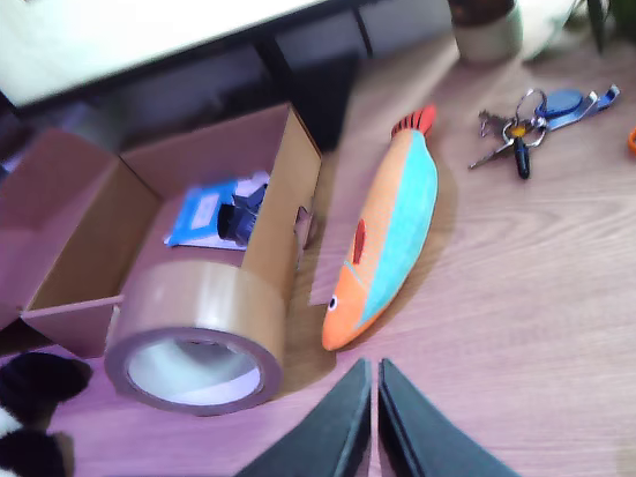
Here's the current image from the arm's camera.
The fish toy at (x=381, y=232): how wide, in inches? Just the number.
1.9
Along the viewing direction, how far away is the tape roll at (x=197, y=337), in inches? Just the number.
11.9
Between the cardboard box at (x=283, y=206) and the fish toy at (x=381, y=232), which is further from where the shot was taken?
cardboard box
